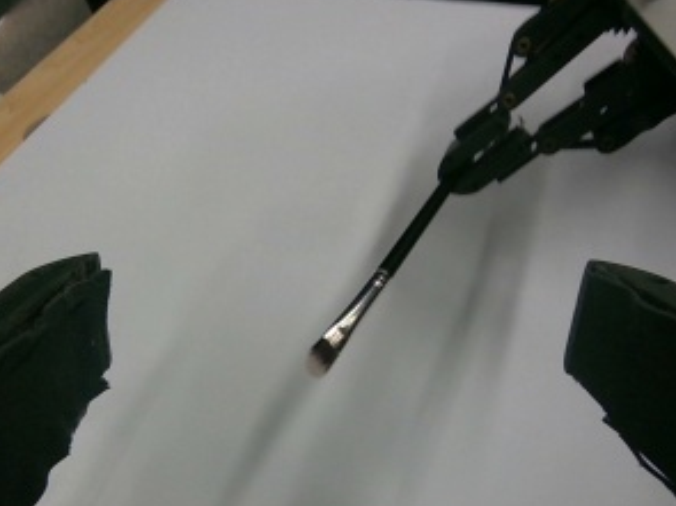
Operator: Depth estimate for the point at (287, 225), please. (Unit: cm)
Robot: Somewhere near 33.1 centimeters.
Operator: Give the depth of the point at (523, 236) relative to the camera. (Unit: cm)
Robot: 32.2 centimeters.
Operator: Estimate the real-world distance between the point at (287, 225) and the point at (211, 193). (Unit: cm)
Robot: roughly 6.4 centimeters
Operator: Who is nearer to the camera, the point at (468, 420) or the point at (253, 248)?
Robot: The point at (468, 420) is closer to the camera.
